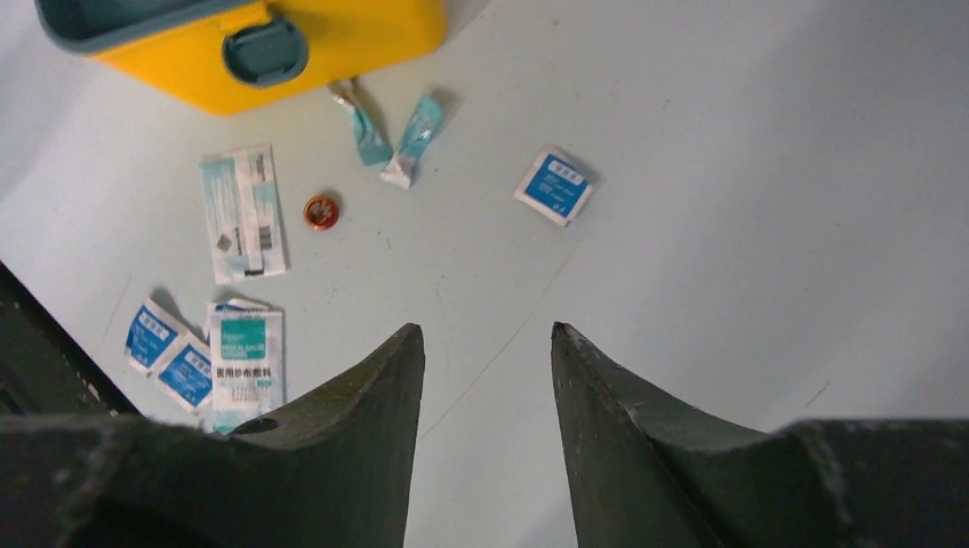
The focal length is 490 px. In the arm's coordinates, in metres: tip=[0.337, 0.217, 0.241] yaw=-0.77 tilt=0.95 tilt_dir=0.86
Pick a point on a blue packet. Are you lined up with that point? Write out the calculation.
Blue packet: pixel (425, 122)
Going straight down, the gripper lands at: (511, 316)
Gap right in the picture ≈ -0.064 m
Gap up in the picture ≈ 0.145 m
Picture right, in the arm's axes = (cos(yaw), sin(yaw)) = (cos(-0.77), sin(-0.77)) = (0.718, -0.696)
Picture up, in the arm's axes = (-sin(yaw), cos(yaw)) = (0.696, 0.718)
Move = gap right × picture right + gap up × picture up = -0.064 × (0.718, -0.696) + 0.145 × (0.696, 0.718) = (0.055, 0.149) m
New position = tip + move = (0.337, 0.217) + (0.055, 0.149) = (0.392, 0.366) m
Length of the move = √(0.055² + 0.149²) = 0.159 m
Lined up (within 0.02 m)? 0.159 ≥ 0.02, so no
